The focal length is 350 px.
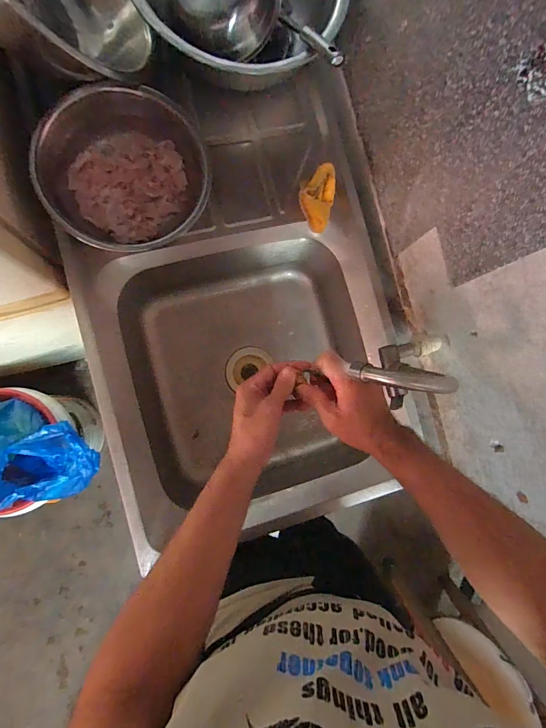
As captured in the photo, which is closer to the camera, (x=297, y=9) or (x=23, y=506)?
(x=297, y=9)

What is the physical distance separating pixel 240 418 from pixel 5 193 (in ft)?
1.48

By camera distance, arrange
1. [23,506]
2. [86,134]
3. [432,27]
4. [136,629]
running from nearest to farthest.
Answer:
[136,629]
[432,27]
[86,134]
[23,506]

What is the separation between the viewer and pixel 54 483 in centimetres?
87.1

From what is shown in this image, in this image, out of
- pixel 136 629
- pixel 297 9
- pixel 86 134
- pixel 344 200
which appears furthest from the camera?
pixel 297 9

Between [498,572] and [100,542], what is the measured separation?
1.38 meters

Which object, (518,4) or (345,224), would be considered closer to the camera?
(518,4)

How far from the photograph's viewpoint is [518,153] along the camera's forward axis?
1.192 ft

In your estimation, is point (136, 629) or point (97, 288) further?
point (97, 288)

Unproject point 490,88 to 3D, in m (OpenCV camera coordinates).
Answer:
(0.237, -0.300, 0.377)

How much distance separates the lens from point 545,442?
1.378 ft

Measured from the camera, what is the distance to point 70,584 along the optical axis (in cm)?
129.9

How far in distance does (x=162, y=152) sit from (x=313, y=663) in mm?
686

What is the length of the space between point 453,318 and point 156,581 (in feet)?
1.66

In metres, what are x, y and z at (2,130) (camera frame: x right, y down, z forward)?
(-0.396, -0.341, 0.506)

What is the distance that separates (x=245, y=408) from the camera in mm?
404

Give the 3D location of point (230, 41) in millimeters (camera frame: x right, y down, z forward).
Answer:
(-70, -535, 574)

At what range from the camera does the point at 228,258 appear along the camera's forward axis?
75.1 centimetres

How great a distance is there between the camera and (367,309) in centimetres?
63.3

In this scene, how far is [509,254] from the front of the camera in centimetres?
40.0

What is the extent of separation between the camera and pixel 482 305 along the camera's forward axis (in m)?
0.46

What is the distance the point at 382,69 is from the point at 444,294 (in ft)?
1.21

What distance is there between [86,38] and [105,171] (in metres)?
0.24
